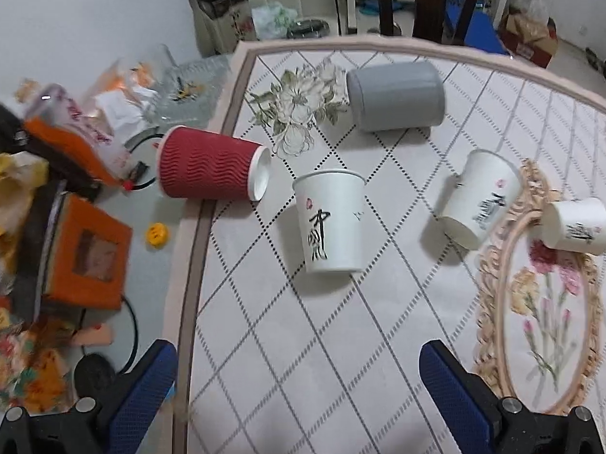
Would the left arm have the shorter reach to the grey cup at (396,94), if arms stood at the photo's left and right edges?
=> No
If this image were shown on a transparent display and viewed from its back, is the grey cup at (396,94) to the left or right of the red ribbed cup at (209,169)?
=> Left
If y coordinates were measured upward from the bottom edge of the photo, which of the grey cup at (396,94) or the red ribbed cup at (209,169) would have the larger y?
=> The grey cup
